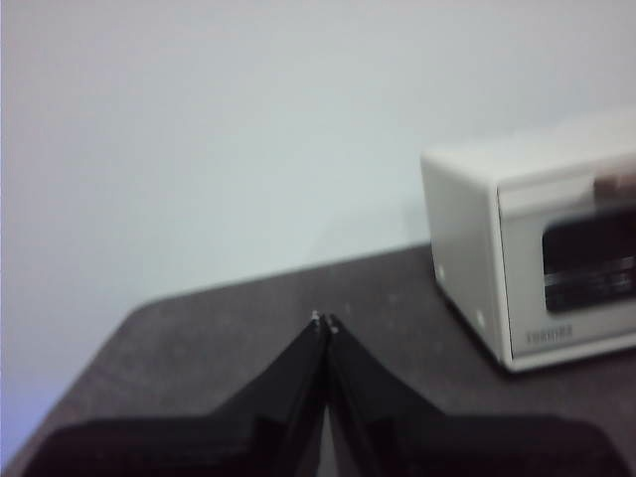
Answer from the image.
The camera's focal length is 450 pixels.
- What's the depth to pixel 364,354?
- roughly 10.4 centimetres
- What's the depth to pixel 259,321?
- roughly 65.1 centimetres
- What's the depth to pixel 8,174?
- roughly 72.7 centimetres
